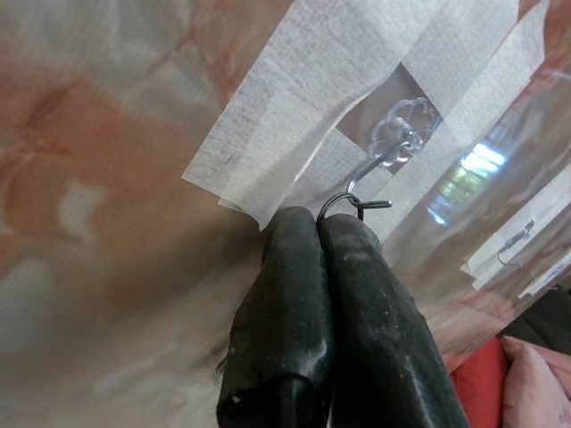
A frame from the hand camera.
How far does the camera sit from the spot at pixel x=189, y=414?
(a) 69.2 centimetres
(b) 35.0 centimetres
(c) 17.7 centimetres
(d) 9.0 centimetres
(c) 17.7 centimetres
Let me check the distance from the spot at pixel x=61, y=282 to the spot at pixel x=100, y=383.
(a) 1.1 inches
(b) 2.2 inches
(b) 2.2 inches
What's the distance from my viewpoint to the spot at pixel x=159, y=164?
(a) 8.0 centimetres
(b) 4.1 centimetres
(a) 8.0 centimetres
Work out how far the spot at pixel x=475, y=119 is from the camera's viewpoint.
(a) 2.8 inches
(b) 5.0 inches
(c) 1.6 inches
(b) 5.0 inches
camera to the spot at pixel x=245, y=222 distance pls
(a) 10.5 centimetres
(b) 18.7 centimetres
(a) 10.5 centimetres
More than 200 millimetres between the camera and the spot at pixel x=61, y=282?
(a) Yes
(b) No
(b) No
